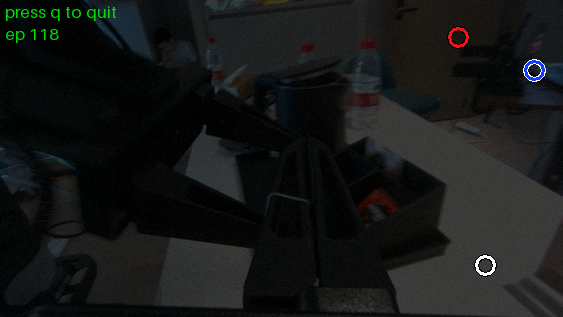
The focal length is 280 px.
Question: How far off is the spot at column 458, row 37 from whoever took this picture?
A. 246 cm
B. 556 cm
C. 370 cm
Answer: A.

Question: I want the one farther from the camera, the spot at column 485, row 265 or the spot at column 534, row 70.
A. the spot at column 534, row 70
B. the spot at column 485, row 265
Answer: A.

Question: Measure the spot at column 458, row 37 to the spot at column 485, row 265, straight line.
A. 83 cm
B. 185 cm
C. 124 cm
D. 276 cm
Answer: D.

